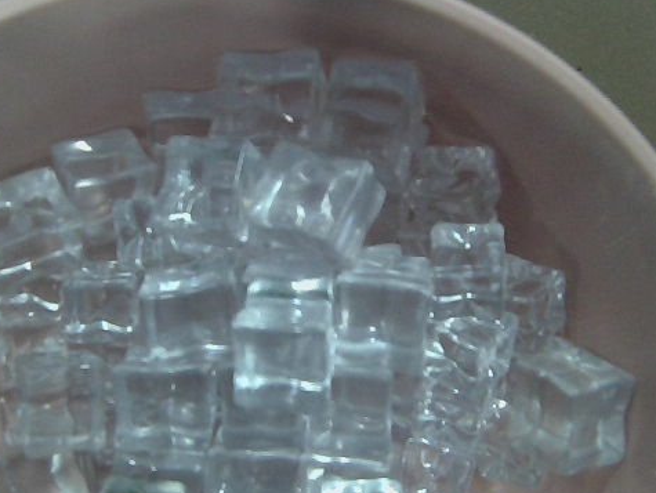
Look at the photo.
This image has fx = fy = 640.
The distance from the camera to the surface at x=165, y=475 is 17 cm.
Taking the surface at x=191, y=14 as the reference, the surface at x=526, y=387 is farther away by 4 cm.
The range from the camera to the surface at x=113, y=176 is 16 cm.
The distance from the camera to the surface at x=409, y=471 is 17 cm.
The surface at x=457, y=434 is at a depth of 17 cm.
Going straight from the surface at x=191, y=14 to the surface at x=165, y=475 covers 11 cm.
